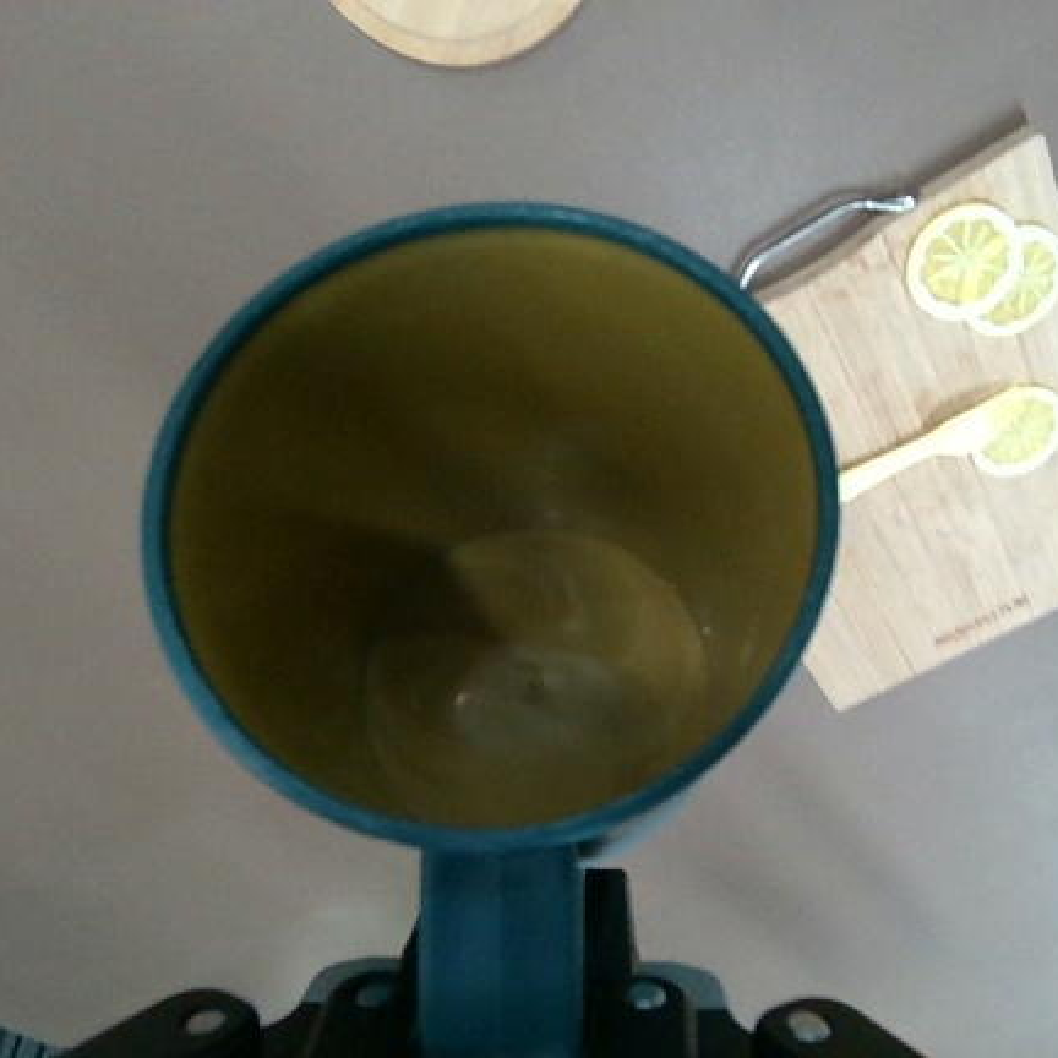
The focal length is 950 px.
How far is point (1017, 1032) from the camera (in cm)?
116.5
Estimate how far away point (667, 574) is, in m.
0.18
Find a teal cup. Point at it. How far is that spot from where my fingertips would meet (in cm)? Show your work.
Where the fingertips would meet: at (530, 957), depth ≈ 16.4 cm
Teal cup: at (493, 513), depth ≈ 17.8 cm
Ahead = object depth - fingertip depth = 17.8 - 16.4 = 1.4 cm
Right of the fingertips ≈ -0.8 cm
Down from the fingertips ≈ -7.8 cm
Total distance = √(ahead² + right² + down²) = √(1.4² + (-0.8)² + (-7.8)²) = 8.0 cm
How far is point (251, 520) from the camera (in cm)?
12.7
